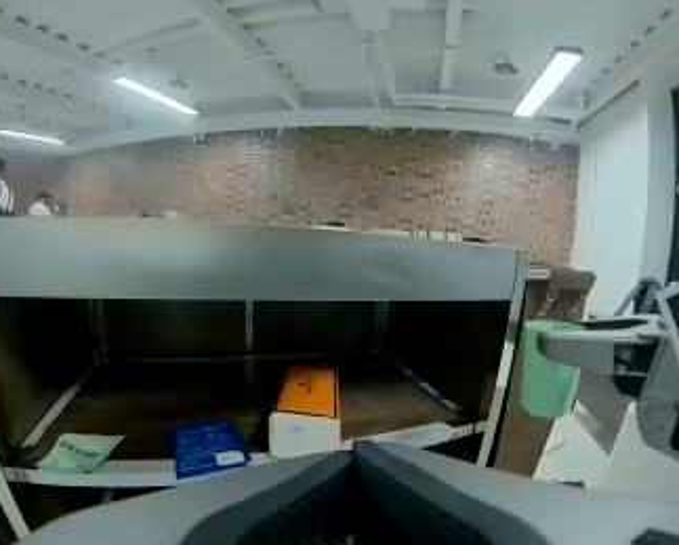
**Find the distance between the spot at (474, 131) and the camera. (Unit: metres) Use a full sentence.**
From the lens, the spot at (474, 131) is about 3.51 m away.

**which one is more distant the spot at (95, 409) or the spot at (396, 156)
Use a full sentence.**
Of the spot at (95, 409) and the spot at (396, 156), the one farther from the camera is the spot at (396, 156).

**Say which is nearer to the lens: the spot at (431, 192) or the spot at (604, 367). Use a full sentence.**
Between the spot at (431, 192) and the spot at (604, 367), the lens is nearest to the spot at (604, 367).

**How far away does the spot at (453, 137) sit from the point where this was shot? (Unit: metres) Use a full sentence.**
Measured from the camera, the spot at (453, 137) is 3.57 m away.

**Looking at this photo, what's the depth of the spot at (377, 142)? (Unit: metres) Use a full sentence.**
The distance from the camera to the spot at (377, 142) is 3.75 m.

